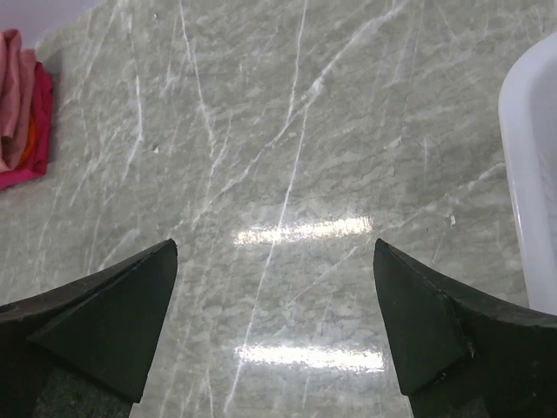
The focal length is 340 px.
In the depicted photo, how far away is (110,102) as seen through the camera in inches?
20.21

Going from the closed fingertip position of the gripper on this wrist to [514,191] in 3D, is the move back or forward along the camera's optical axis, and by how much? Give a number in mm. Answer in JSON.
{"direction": "forward", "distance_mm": 24}

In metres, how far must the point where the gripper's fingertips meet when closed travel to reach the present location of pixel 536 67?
0.169

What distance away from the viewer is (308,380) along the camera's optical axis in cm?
31.8

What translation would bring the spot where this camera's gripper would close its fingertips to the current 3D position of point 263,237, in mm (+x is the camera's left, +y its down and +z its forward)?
(18, 13, 211)

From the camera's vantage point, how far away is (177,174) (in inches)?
16.90

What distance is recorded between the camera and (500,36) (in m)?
0.278

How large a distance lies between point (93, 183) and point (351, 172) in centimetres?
39.6

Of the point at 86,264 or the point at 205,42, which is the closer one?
the point at 205,42

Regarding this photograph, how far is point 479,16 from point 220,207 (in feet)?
1.006

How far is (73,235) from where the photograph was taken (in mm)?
518

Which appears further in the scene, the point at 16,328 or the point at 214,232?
the point at 214,232

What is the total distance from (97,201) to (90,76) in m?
0.213

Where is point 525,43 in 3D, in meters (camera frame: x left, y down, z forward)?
(-0.191, -0.130, 0.269)

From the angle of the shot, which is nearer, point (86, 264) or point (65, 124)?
point (86, 264)

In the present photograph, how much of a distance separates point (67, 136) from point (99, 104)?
89 mm

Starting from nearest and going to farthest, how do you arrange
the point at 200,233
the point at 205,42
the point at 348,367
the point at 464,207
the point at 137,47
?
the point at 464,207 → the point at 348,367 → the point at 200,233 → the point at 205,42 → the point at 137,47

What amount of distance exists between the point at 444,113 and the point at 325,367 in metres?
0.249

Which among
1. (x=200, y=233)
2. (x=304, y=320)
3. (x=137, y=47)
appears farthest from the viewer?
(x=137, y=47)

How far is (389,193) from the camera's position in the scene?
0.304 meters

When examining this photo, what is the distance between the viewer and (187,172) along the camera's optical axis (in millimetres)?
421

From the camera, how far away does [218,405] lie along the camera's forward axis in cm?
36.1

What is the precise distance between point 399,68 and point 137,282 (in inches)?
11.70

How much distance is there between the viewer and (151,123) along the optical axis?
46.4 cm

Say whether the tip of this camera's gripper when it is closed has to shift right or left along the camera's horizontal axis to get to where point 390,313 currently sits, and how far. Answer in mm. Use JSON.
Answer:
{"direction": "right", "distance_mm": 43}

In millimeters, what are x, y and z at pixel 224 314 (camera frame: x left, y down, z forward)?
(66, 117, 370)

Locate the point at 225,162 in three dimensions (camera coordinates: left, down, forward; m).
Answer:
(0.069, -0.052, 0.395)
